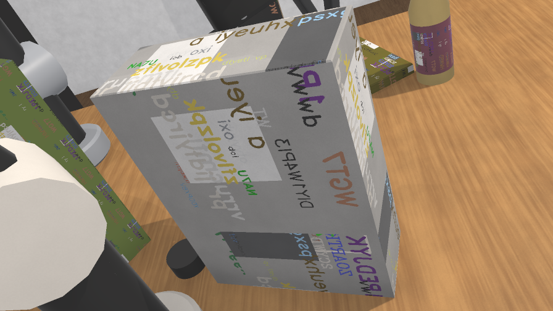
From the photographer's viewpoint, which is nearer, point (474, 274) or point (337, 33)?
point (337, 33)

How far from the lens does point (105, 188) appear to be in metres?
0.408

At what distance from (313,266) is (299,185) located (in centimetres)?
8.9

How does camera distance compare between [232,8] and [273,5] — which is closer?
[232,8]

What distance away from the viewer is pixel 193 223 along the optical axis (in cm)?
33.0

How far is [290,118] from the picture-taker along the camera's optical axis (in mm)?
231

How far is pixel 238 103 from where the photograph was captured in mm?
234

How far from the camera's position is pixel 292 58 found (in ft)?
0.703

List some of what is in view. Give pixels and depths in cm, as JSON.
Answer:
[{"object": "box", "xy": [265, 152], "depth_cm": 25.4}, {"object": "cap", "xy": [184, 260], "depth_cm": 39.7}]

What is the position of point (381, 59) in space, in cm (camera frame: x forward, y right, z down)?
(57.4, 14.2, -13.0)

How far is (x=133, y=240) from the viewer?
44.3 centimetres

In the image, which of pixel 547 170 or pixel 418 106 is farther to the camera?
pixel 418 106

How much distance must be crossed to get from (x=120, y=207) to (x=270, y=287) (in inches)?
6.86

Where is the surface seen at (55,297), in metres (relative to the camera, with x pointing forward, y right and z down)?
(0.223, -0.116, 0.075)

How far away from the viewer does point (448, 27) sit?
0.474 meters

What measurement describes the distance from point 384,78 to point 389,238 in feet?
0.910

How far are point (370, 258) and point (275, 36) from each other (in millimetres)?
164

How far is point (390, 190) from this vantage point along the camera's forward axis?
332 mm
